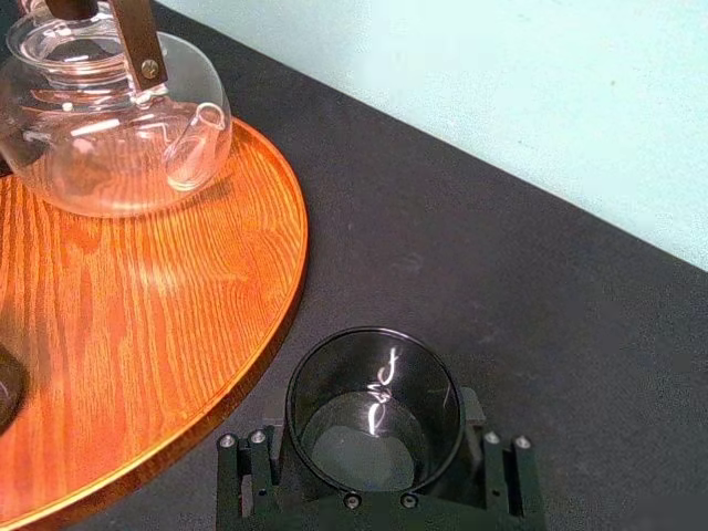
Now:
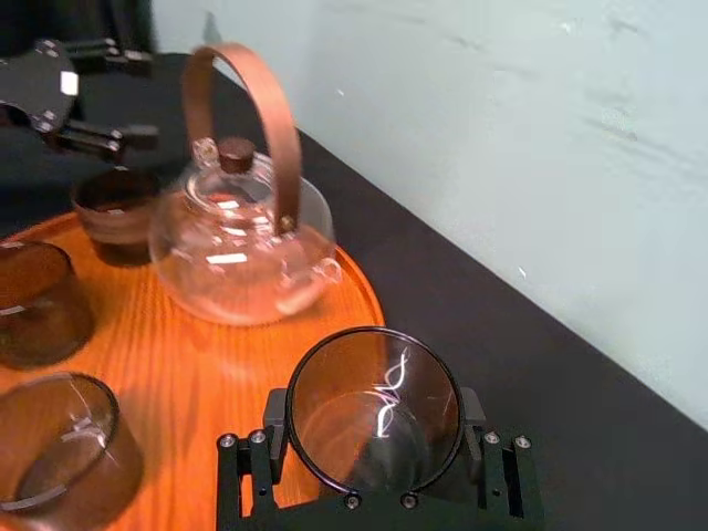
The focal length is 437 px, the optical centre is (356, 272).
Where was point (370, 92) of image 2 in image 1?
out of view
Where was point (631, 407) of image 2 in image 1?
[574, 238]
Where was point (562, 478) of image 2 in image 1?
[511, 313]
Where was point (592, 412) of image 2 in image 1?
[536, 248]
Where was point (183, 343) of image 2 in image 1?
[66, 248]
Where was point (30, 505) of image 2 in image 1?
out of view
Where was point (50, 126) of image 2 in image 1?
out of view
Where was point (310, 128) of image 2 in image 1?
[197, 10]
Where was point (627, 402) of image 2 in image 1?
[570, 233]
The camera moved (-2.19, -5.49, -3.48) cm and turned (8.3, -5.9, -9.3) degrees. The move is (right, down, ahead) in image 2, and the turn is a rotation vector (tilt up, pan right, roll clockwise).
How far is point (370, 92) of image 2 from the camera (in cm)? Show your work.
Same point in image 1: out of view, so can't triangulate
Depth by eye: about 47.4 cm
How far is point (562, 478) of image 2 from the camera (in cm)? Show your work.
Same point in image 1: (511, 313)
Lens distortion: small
With the camera's turn undone = (511, 313) rotated by (-8.3, 5.9, 9.3) degrees = (554, 412)
Shift in y = 412 - 478 = -66 px
Pixels from centre = 412 - 272 = 140 px
Depth = (focal length * move down - pixels from centre * move ahead) / shift = (437 * (-5.49) - 140 * (-3.48)) / (-66) = (-2399.13 - (-487.2)) / (-66) = -1911.93 / (-66) = 29.0 cm
